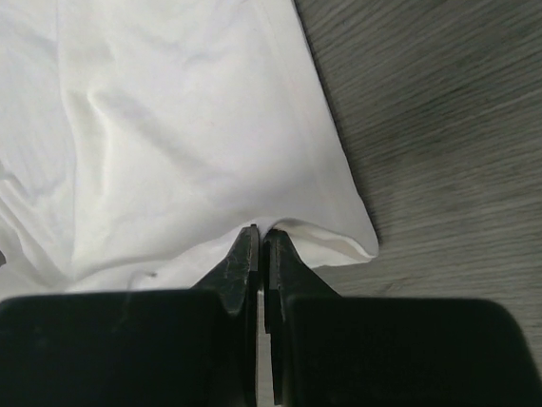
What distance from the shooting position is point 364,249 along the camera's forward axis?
0.634ft

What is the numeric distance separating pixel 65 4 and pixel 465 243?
300 millimetres

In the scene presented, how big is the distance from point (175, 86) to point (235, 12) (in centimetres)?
6.6

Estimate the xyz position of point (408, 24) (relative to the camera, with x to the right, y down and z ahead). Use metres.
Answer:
(0.054, -0.071, 0.144)

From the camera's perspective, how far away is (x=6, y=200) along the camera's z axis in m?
0.497

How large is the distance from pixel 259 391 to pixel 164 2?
0.677ft

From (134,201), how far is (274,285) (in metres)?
0.256

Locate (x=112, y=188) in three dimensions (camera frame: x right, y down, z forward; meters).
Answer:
(-0.139, -0.013, 0.327)

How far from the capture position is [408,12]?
14.2 centimetres

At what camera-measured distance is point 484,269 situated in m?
0.167

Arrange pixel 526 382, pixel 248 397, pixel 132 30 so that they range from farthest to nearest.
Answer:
pixel 132 30 > pixel 248 397 > pixel 526 382

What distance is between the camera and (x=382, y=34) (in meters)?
0.151

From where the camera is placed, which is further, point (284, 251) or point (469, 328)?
point (284, 251)

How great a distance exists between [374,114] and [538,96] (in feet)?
0.202

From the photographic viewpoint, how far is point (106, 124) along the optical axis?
11.53 inches

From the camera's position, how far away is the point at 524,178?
143 mm

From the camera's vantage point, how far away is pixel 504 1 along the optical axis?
124 millimetres

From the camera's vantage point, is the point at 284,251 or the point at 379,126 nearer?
the point at 284,251

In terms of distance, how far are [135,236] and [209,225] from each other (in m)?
0.106

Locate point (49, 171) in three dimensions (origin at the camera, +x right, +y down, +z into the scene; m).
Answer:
(-0.237, -0.034, 0.397)

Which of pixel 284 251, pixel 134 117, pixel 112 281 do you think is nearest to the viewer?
pixel 284 251

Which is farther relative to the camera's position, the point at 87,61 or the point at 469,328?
the point at 87,61

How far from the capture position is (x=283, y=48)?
17.8 cm
